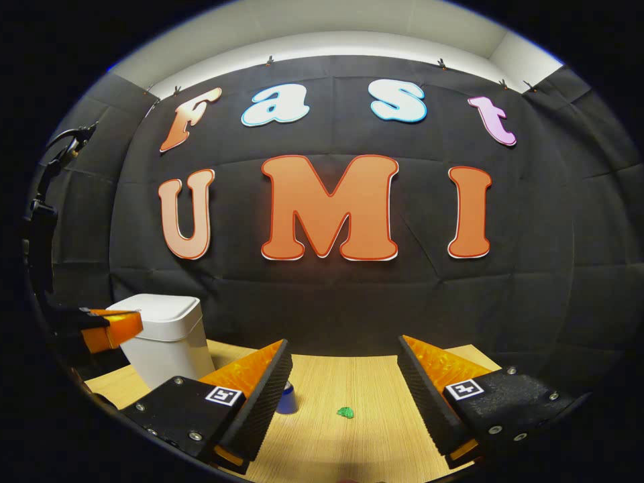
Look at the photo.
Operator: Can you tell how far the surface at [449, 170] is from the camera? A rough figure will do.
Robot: Roughly 0.52 m
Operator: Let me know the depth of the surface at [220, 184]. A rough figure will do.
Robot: Roughly 0.58 m
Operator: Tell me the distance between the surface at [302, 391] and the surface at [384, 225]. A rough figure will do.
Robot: Roughly 0.57 m
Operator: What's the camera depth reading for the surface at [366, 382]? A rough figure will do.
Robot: Roughly 0.48 m
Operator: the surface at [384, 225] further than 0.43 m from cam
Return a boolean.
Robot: True
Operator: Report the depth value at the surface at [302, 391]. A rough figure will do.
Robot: Roughly 0.45 m
